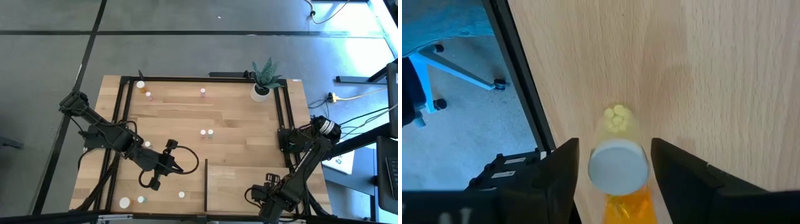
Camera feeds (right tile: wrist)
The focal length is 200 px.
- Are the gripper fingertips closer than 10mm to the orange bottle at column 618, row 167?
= no
